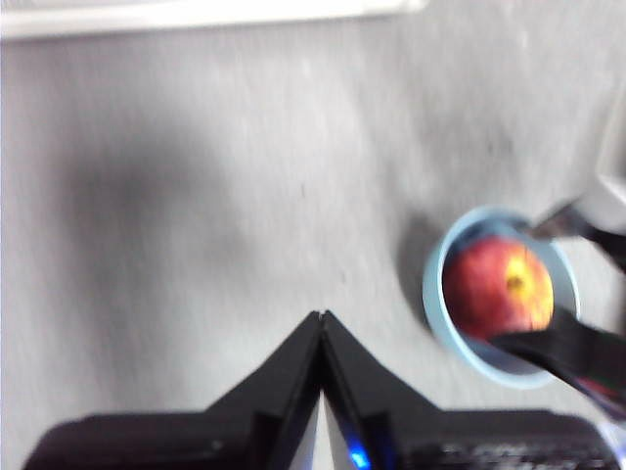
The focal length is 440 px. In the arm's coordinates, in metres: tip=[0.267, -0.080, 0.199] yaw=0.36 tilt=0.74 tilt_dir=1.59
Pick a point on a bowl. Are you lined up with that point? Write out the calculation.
Bowl: at (437, 295)
Where the gripper would land, going straight down: (240, 370)
Error right in the image ≈ 0.122 m
Error up in the image ≈ 0.047 m
Image right, in the arm's axes = (cos(yaw), sin(yaw)) = (cos(0.36), sin(0.36)) = (0.936, 0.352)
Image up, in the arm's axes = (-sin(yaw), cos(yaw)) = (-0.352, 0.936)
Move = error right × image right + error up × image up = 0.122 × (0.936, 0.352) + 0.047 × (-0.352, 0.936) = (0.098, 0.087) m
New position = tip + move = (0.267, -0.080) + (0.098, 0.087) = (0.365, 0.007) m
Distance to move = √(0.098² + 0.087²) = 0.131 m
Lined up (within 0.02 m)? 0.131 ≥ 0.02, so no
